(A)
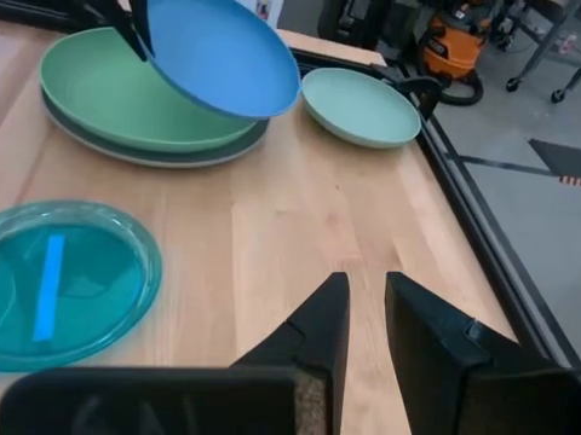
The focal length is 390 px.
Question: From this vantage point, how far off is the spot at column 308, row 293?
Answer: 37.4 centimeters

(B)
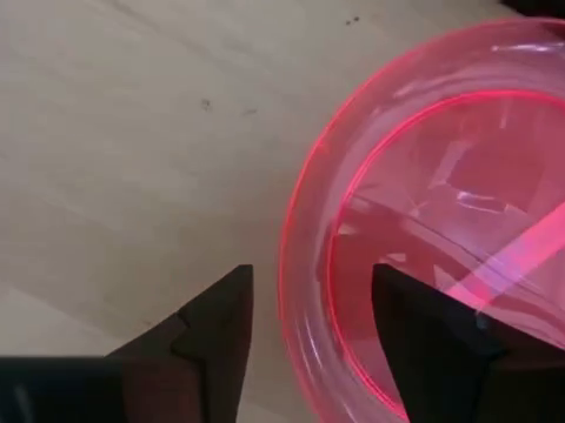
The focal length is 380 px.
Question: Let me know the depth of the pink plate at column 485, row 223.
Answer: 12.0 centimeters

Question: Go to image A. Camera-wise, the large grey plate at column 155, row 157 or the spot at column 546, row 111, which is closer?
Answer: the large grey plate at column 155, row 157

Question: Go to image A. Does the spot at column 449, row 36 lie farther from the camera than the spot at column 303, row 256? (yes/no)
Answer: yes

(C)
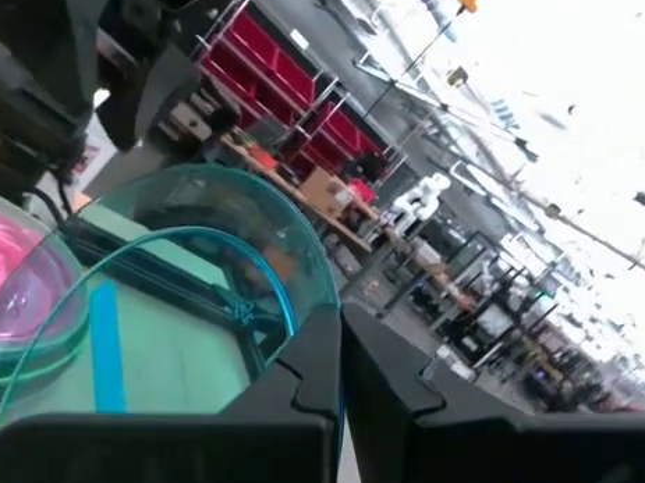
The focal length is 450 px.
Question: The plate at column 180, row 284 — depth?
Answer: 13.8 centimeters

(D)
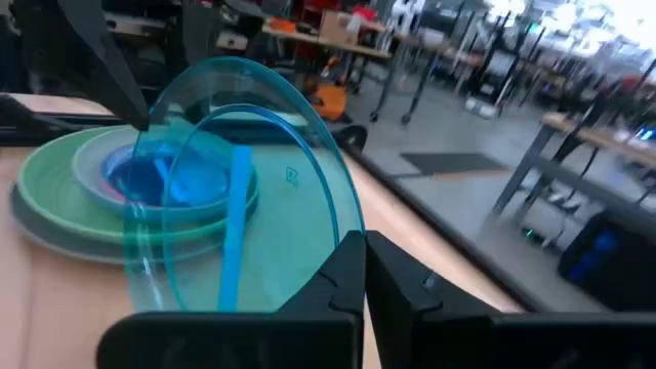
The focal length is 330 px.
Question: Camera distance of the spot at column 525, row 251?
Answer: 231.7 centimeters

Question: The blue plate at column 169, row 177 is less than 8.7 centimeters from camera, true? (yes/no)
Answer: no

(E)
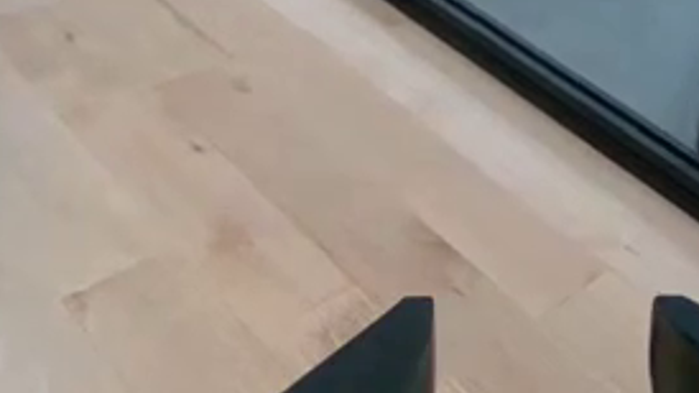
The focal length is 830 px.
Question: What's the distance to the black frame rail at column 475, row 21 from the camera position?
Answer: 46.5 centimeters

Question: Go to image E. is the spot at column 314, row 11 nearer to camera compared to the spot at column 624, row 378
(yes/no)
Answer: no

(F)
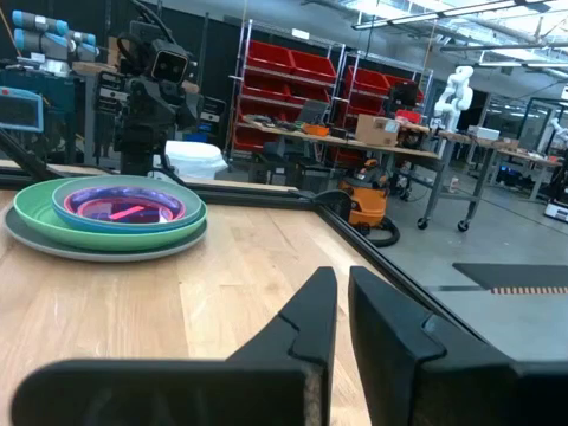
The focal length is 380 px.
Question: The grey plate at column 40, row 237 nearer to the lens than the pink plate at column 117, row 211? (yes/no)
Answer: yes

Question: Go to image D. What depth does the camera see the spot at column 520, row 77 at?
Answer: 474.6 centimeters

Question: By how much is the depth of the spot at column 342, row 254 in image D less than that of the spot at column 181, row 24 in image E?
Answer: 37.6 centimeters

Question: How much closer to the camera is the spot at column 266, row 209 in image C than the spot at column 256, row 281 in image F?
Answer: 35.4 centimeters

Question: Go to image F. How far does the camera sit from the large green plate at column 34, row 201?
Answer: 51.9 centimeters

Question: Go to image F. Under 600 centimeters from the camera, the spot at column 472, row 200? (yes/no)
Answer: yes

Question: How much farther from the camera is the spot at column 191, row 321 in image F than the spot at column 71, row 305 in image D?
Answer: 11.5 centimeters

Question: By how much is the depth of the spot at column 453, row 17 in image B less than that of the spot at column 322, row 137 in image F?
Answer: 302.0 centimeters

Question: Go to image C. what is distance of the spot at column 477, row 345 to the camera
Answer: 499.6 centimeters

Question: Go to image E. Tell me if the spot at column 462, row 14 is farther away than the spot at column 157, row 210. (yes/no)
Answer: yes

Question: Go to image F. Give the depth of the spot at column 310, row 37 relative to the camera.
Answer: 458.7 centimeters

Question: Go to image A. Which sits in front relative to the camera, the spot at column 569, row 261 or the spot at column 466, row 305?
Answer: the spot at column 466, row 305

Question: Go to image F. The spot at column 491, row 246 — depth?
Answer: 355.2 centimeters

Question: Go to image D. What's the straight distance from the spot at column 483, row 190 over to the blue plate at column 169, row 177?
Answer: 323.3 centimeters

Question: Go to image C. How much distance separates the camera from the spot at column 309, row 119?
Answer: 449.7 centimeters

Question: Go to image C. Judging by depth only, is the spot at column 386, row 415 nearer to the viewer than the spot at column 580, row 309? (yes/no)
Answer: yes

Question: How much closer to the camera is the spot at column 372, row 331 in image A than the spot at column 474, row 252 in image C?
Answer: 463.2 centimeters

